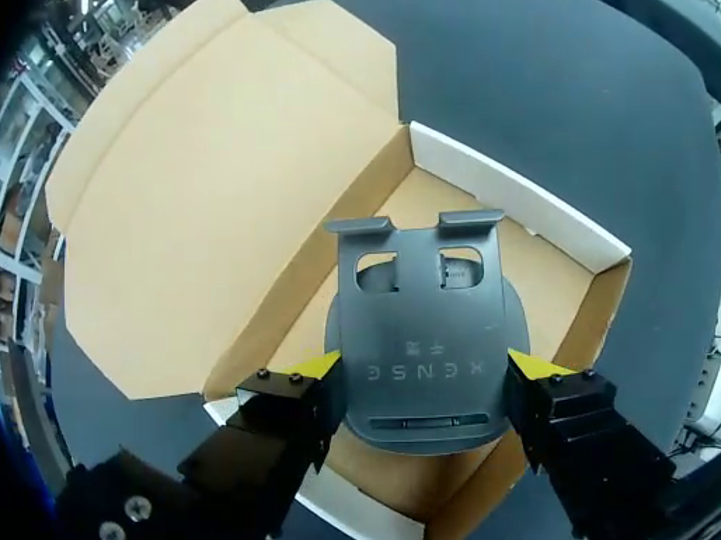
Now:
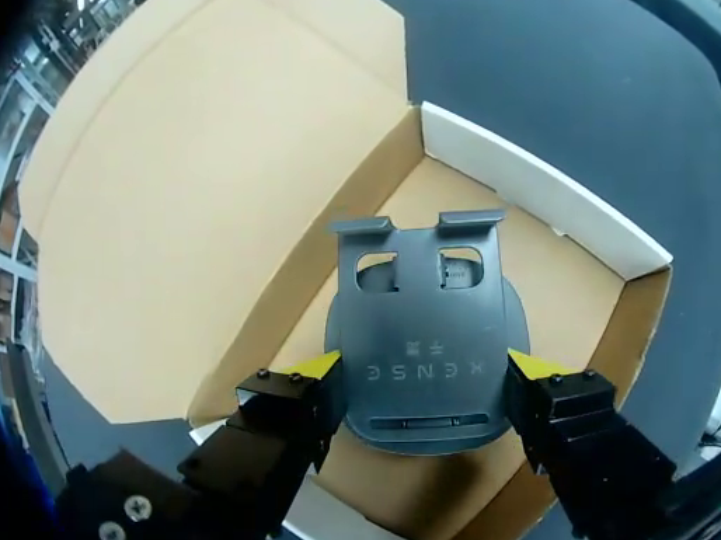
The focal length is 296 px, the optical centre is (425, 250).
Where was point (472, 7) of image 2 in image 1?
[462, 25]
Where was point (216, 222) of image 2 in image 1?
[236, 223]
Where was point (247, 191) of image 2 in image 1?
[263, 197]
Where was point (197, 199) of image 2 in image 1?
[219, 203]
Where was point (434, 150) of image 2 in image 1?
[422, 162]
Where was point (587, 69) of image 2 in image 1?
[568, 82]
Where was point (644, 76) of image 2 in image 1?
[625, 86]
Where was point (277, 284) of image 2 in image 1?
[287, 275]
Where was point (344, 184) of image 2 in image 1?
[344, 192]
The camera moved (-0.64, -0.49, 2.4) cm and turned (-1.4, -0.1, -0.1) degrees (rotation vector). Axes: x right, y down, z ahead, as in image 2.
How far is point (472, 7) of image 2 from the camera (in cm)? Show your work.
In image 1: (462, 25)
Lens distortion: too large to triangulate
Depth by eye ≈ 22.9 cm
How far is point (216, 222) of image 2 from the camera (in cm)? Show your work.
In image 1: (236, 223)
Lens distortion: too large to triangulate
Depth by eye ≈ 9.9 cm
